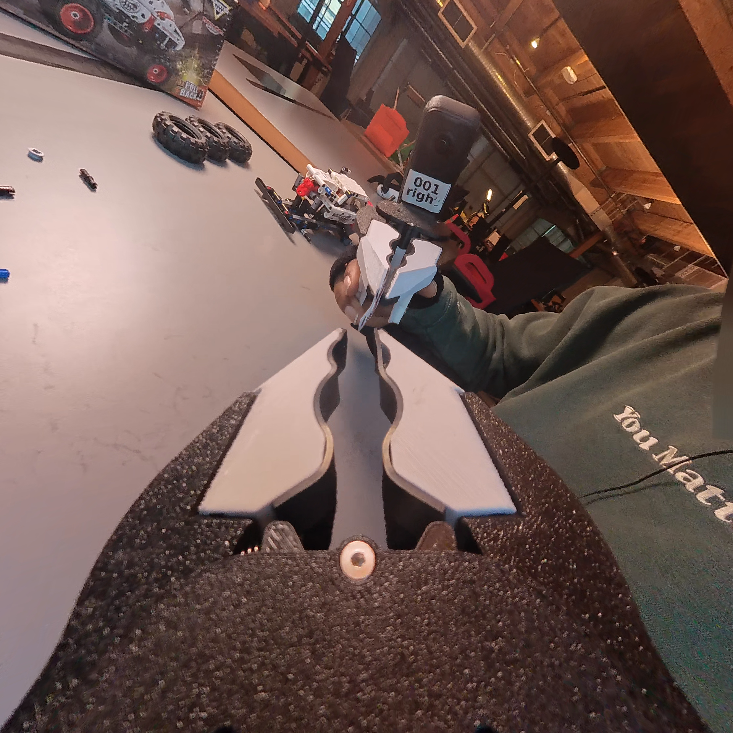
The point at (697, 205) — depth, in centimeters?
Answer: I'd say 332.1 cm.
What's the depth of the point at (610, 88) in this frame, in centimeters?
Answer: About 310.4 cm from the camera.
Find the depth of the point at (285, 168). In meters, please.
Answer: About 0.593 m from the camera.
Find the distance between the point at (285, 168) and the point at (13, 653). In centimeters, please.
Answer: That's roughly 68.7 cm.
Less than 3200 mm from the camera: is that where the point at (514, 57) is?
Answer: no
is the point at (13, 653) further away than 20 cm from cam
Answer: no
